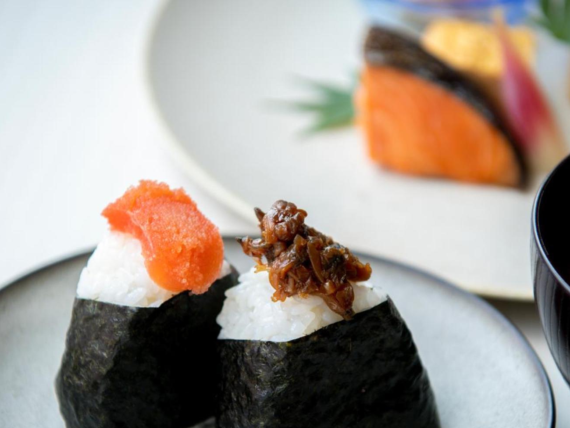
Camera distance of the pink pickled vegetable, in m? Around 0.669 m.
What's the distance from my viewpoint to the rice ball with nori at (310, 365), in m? Around 0.438 m.
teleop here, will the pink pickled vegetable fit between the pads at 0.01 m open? Nope.
